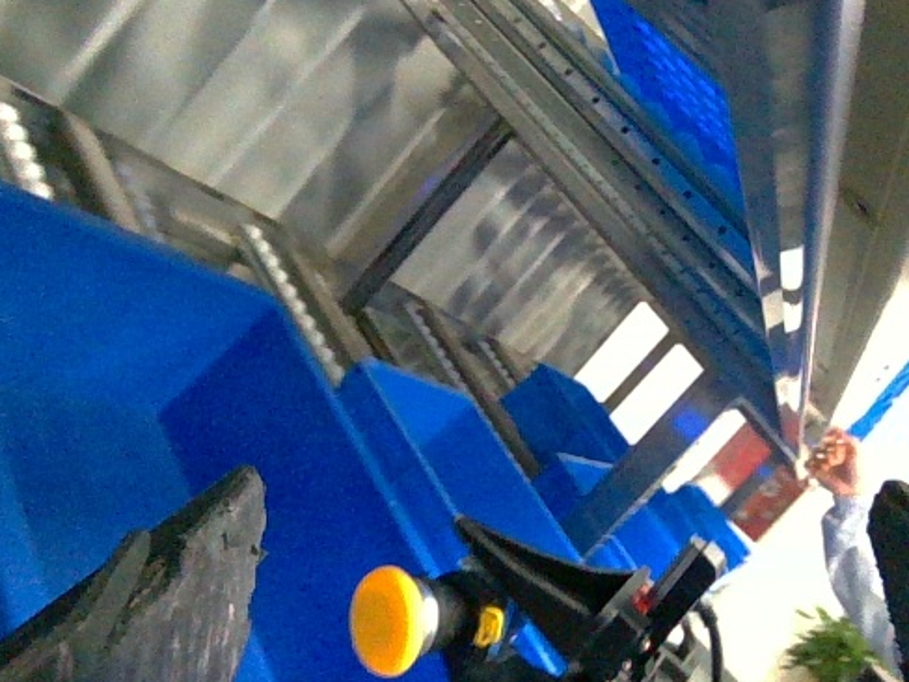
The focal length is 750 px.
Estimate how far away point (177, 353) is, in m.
0.68
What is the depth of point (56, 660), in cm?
6.8
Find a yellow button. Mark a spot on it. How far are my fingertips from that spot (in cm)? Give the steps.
Where the fingertips would meet: pixel (556, 491), depth ≈ 10.2 cm
Yellow button: pixel (386, 604), depth ≈ 30.0 cm
Forward = object depth - fingertip depth = 30.0 - 10.2 = 19.8 cm
Right of the fingertips ≈ -5.1 cm
Down from the fingertips ≈ 8.8 cm
Straight-line distance = √(forward² + right² + down²) = √(19.8² + (-5.1)² + 8.8²) = 22.3 cm
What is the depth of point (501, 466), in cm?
102.5
